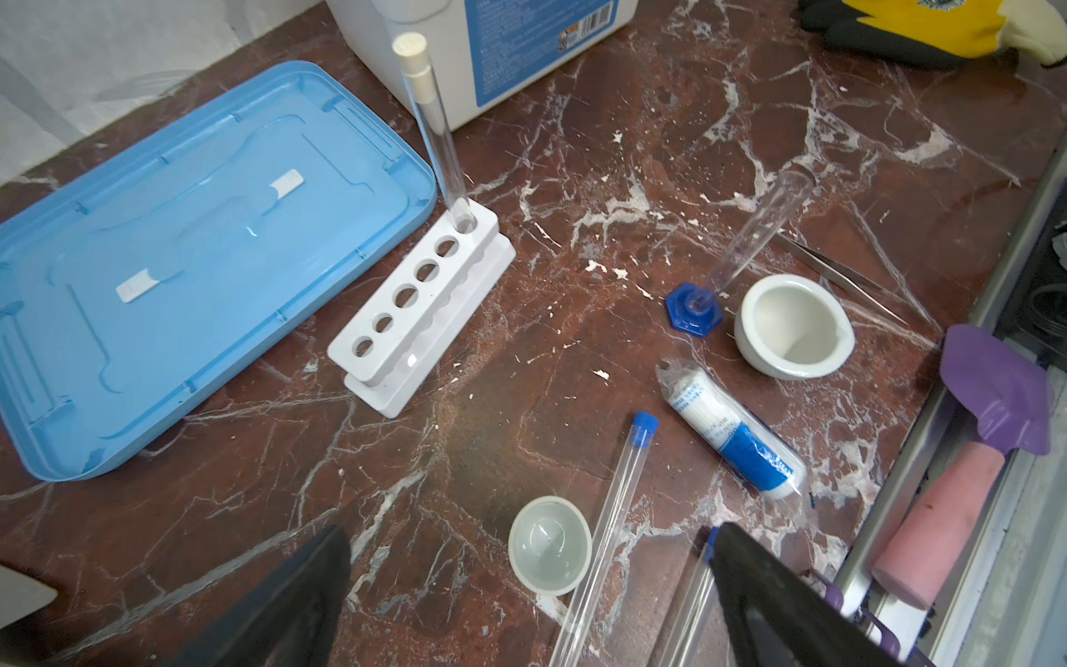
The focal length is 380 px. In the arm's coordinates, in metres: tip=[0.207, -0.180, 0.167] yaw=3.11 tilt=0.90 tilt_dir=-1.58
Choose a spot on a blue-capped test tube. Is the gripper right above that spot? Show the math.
Blue-capped test tube: pixel (628, 471)
Where the gripper would land: (534, 532)
Offset right in the picture ≈ 0.063 m
Offset up in the picture ≈ 0.034 m
Picture right, in the arm's axes = (cos(yaw), sin(yaw)) = (cos(3.11), sin(3.11)) = (-1.000, 0.032)
Picture up, in the arm's axes = (-sin(yaw), cos(yaw)) = (-0.032, -1.000)
Move = offset right × picture right + offset up × picture up = 0.063 × (-1.000, 0.032) + 0.034 × (-0.032, -1.000) = (-0.064, -0.032) m
Goal = tip + move = (0.207, -0.180) + (-0.064, -0.032) = (0.143, -0.212) m
Distance to move = √((-0.064)² + (-0.032)²) = 0.072 m
Lined up (within 0.02 m)? 0.072 ≥ 0.02, so no
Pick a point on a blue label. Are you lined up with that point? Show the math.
Blue label: pixel (761, 466)
Where the gripper would land: (534, 532)
Offset right in the picture ≈ 0.137 m
Offset up in the picture ≈ 0.033 m
Picture right, in the arm's axes = (cos(yaw), sin(yaw)) = (cos(3.11), sin(3.11)) = (-1.000, 0.032)
Picture up, in the arm's axes = (-sin(yaw), cos(yaw)) = (-0.032, -1.000)
Move = offset right × picture right + offset up × picture up = 0.137 × (-1.000, 0.032) + 0.033 × (-0.032, -1.000) = (-0.138, -0.029) m
Goal = tip + move = (0.207, -0.180) + (-0.138, -0.029) = (0.069, -0.209) m
Distance to move = √((-0.138)² + (-0.029)²) = 0.141 m
Lined up (within 0.02 m)? 0.141 ≥ 0.02, so no
